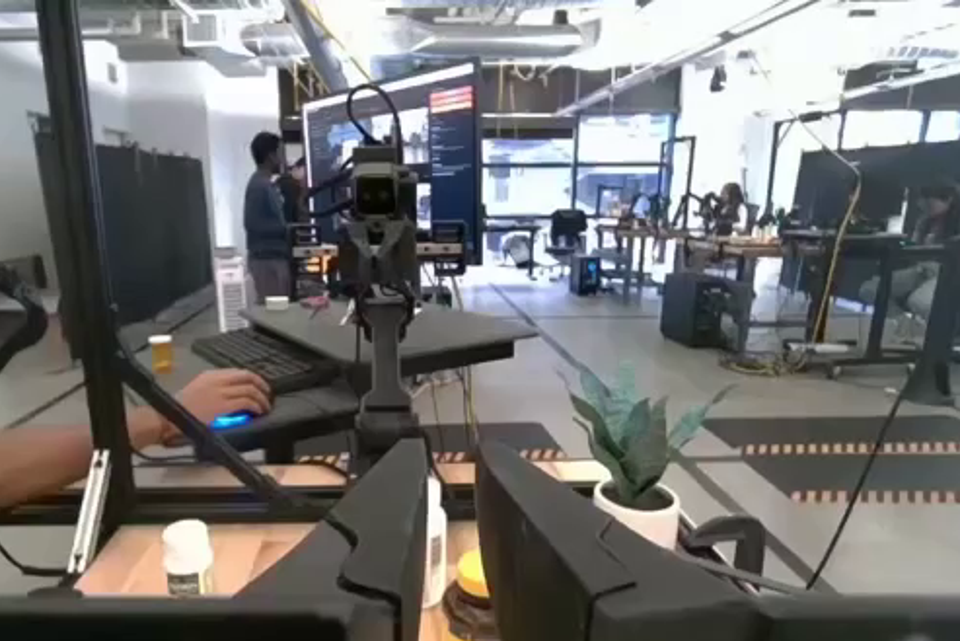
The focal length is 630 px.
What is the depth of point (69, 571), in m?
0.724
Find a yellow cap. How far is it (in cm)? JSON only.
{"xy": [468, 583], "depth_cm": 49.9}
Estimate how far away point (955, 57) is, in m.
4.566
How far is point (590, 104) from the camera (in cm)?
538.2
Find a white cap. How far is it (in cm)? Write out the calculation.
Pixel: (187, 536)
Edges: (185, 520), (189, 573)
Size in pixels = √((189 - 185)² + (573 - 520)²) = 53 px
Physical size ≈ 5.2 cm
Depth = focal length × physical size / size in pixels = 630 × 5.2 / 53 = 61.8 cm
